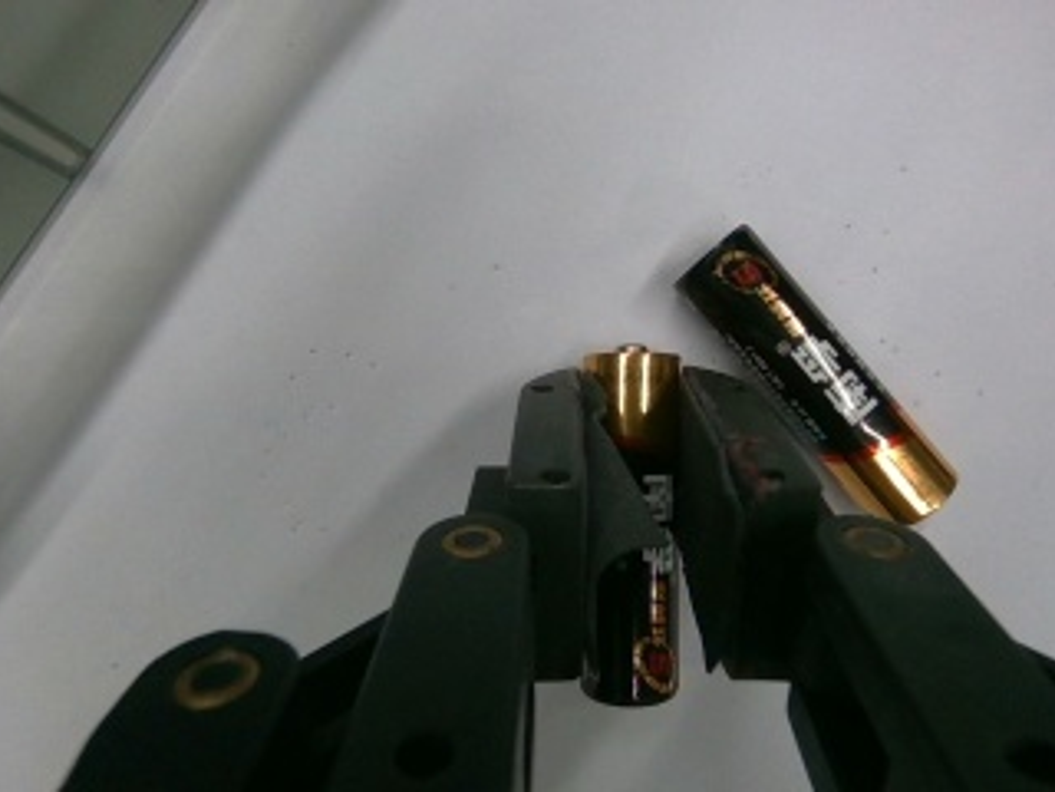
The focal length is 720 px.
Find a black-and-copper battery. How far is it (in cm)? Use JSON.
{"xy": [891, 470], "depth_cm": 10.1}
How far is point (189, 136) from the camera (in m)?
0.110
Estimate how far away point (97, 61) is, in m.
0.106
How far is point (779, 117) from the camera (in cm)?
11.6
